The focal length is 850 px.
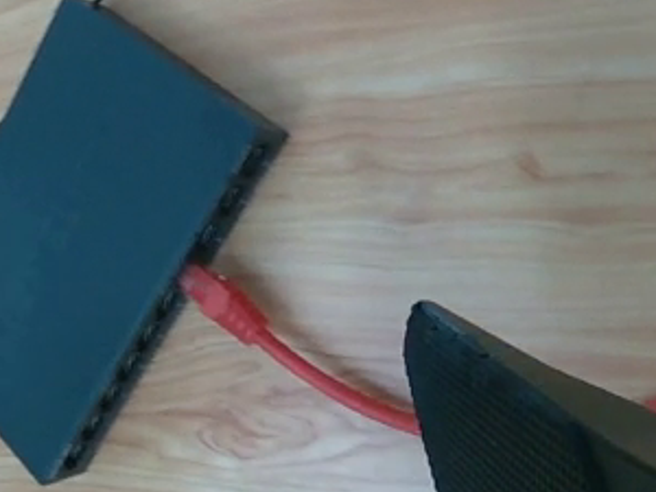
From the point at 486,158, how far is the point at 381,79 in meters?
0.04

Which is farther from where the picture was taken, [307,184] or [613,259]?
[307,184]

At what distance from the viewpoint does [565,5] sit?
0.26m

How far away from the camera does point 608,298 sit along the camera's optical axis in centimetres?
25.3

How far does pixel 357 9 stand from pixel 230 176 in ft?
0.23

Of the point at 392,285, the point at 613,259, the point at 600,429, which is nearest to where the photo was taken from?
the point at 600,429

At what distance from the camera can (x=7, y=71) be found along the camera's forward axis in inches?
13.62

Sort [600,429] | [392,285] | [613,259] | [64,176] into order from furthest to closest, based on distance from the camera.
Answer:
1. [64,176]
2. [392,285]
3. [613,259]
4. [600,429]

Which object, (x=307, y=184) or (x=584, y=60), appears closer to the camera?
(x=584, y=60)

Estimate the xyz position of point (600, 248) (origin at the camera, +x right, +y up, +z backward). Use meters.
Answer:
(0.075, 0.000, -0.254)

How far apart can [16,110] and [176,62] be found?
0.245ft

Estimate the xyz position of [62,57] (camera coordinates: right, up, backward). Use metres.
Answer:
(-0.098, 0.070, -0.301)

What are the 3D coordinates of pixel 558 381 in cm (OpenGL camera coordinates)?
(2.8, -1.7, -11.3)

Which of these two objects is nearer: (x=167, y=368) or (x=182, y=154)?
(x=182, y=154)

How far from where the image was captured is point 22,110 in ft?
1.01

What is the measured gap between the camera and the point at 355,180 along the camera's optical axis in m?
0.28

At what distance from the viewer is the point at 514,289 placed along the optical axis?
0.26 meters

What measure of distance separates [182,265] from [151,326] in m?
0.03

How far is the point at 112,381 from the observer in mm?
302

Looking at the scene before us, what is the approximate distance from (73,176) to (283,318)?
9.2 cm

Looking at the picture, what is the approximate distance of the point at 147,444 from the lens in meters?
0.32

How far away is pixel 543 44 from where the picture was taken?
0.850 ft

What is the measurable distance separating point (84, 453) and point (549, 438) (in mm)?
251
